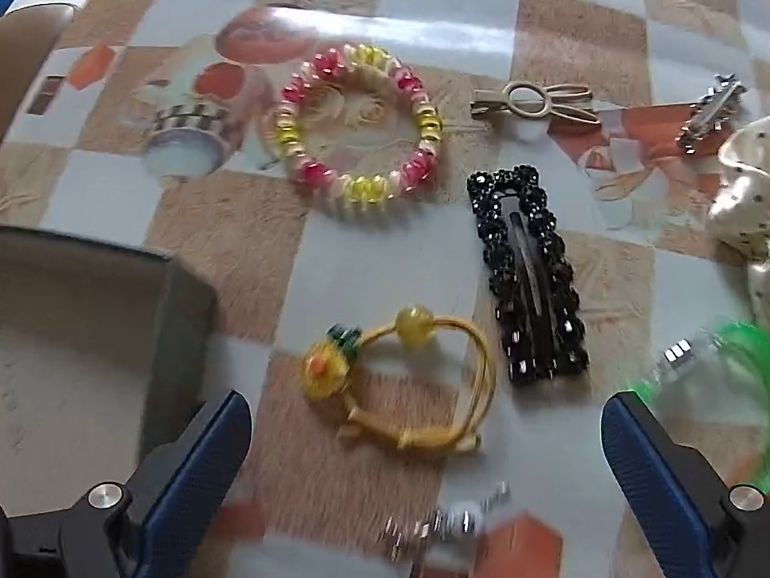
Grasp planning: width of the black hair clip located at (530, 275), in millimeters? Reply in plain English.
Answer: The physical width of the black hair clip located at (530, 275) comes out to 29mm.
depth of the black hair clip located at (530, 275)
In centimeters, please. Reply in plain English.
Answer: The range from the camera to the black hair clip located at (530, 275) is 16.8cm.
